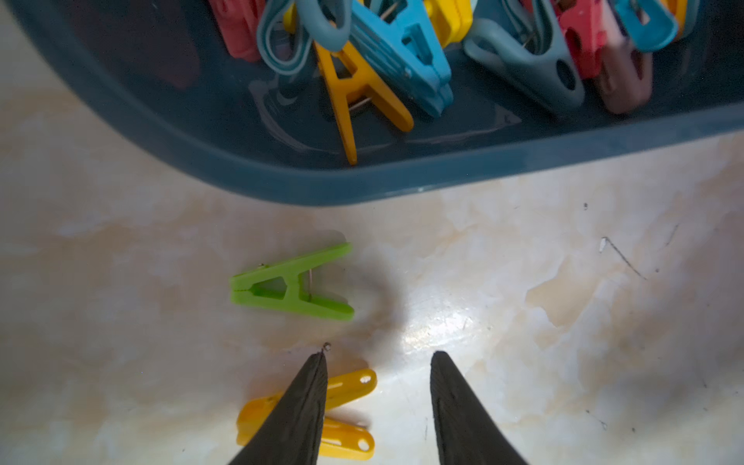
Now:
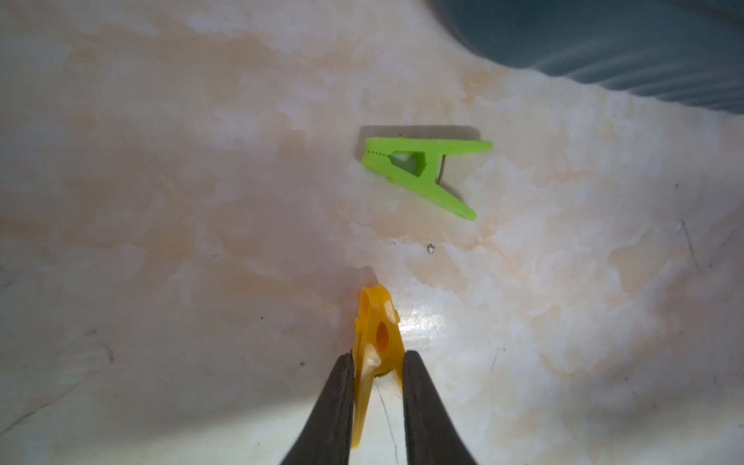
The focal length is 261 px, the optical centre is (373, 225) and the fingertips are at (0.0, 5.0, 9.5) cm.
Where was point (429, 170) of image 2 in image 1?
[291, 290]
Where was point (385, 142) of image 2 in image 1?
[245, 277]
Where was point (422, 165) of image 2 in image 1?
[285, 287]
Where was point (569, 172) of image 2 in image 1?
[453, 233]
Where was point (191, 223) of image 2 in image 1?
[101, 388]
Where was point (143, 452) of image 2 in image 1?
out of view
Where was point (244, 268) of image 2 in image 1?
[156, 411]
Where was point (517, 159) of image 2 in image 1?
[392, 241]
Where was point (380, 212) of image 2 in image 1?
[269, 331]
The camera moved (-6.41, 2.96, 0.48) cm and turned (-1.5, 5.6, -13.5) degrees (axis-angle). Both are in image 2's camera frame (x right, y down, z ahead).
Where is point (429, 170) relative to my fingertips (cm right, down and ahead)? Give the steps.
Match in image 1: (291, 290)
Lens distortion: small
Corrected for the turn = (291, 290) rotated by (1.5, -5.6, 13.5) degrees = (250, 261)
Disparity in x = 250 - 429 = -179 px
Pixels from centre = 250 - 373 = -123 px
Depth = (focal length * move right - pixels from centre * move ahead) / disparity = (261 * (-6.41) - (-123) * 0.48) / (-179) = (-1673.01 - (-59.04)) / (-179) = -1613.97 / (-179) = 9.0 cm
Right of the camera = (x - centre x) * depth / focal length = (429 - 373) * 9.0 / 261 = 1.9 cm
Down from the camera = (y - centre y) * depth / focal length = (170 - 225) * 9.0 / 261 = -1.9 cm
Offset = (right, down, depth) - fingertips = (1.9, -1.9, 9.0) - (0.0, 5.0, 9.5) = (1.9, -6.9, -0.5) cm
Between the fingers? no
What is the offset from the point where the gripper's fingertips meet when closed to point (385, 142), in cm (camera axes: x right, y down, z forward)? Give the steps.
Match in image 1: (245, 277)
Lens distortion: small
Corrected for the turn = (245, 277) rotated by (1.5, -5.6, 13.5) degrees = (204, 237)
Disparity in x = 204 - 385 = -181 px
Pixels from centre = 204 - 373 = -169 px
Depth = (focal length * move right - pixels from centre * move ahead) / disparity = (261 * (-6.41) - (-169) * 0.48) / (-181) = (-1673.01 - (-81.12)) / (-181) = -1591.89 / (-181) = 8.8 cm
Right of the camera ~ 0.4 cm
Down from the camera ~ -2.6 cm
Offset = (right, down, depth) - fingertips = (0.4, -2.6, 8.8) - (0.0, 5.0, 9.5) = (0.4, -7.6, -0.7) cm
Between the fingers? no
